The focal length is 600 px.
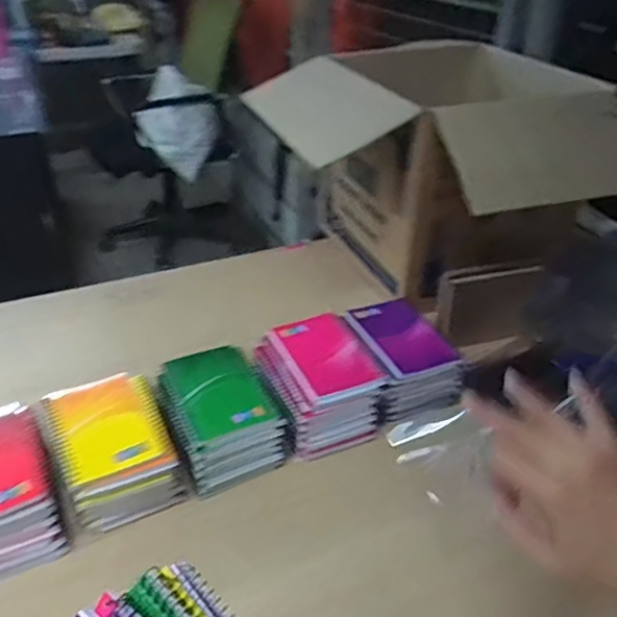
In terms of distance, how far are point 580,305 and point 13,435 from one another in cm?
75.5

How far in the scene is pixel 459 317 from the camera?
0.807 m

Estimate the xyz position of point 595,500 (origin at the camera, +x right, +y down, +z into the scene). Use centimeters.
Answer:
(16.2, 10.8, 34.0)

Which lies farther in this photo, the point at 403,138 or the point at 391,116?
the point at 391,116

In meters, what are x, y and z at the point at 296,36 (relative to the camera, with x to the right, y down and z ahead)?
(-0.044, -0.997, 2.219)

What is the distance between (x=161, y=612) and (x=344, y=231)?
2.508ft

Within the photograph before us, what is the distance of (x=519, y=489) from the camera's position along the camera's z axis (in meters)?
0.355

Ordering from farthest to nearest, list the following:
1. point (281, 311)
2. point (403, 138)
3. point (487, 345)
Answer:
point (281, 311), point (487, 345), point (403, 138)

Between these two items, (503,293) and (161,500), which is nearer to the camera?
(161,500)

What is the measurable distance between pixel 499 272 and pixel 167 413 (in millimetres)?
451

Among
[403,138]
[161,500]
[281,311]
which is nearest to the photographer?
[161,500]

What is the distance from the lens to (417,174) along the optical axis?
2.553ft

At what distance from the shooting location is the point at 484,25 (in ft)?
4.000

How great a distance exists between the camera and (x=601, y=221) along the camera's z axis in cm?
119.9

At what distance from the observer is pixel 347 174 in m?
0.952

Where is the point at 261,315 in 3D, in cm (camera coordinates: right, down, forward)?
(-8.0, 1.1, 102.2)

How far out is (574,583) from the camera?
332mm

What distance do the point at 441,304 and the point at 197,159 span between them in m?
1.971

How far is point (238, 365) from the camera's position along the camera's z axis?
27.03 inches

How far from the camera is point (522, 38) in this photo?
1113 mm

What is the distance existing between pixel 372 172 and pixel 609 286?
15.38 inches

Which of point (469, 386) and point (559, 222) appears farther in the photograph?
point (559, 222)

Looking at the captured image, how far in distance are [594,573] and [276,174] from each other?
259.3cm
